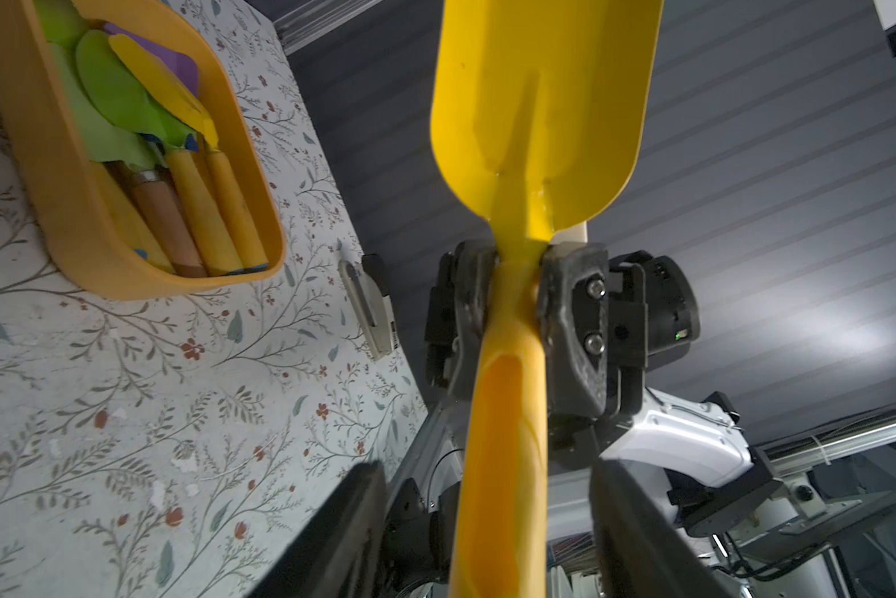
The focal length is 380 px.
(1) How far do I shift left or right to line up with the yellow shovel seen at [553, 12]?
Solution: Close to 27 mm right.
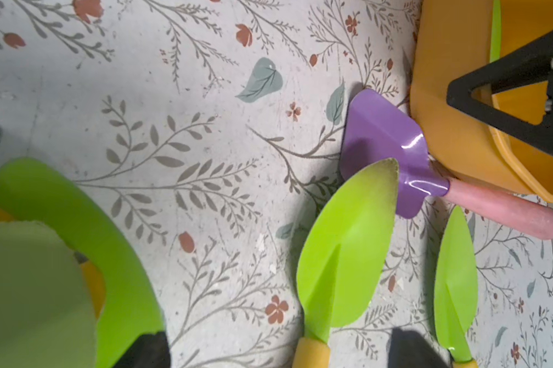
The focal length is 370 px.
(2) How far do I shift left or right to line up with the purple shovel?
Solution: Close to 73 mm right.
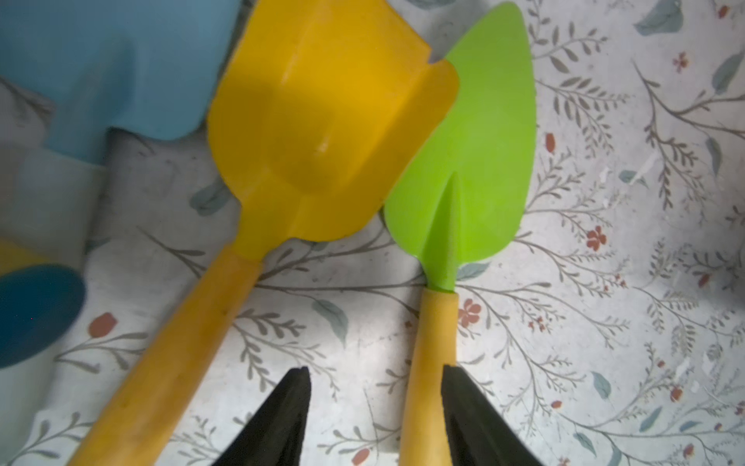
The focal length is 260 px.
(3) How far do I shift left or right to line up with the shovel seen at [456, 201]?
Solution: Close to 40 mm right.
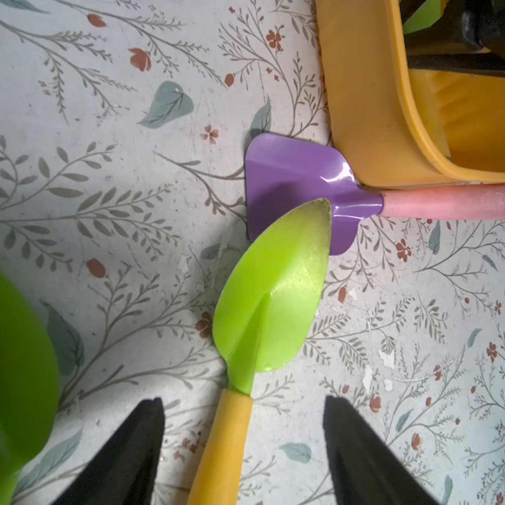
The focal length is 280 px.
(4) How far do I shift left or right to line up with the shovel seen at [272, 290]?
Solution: Close to 17 mm right.
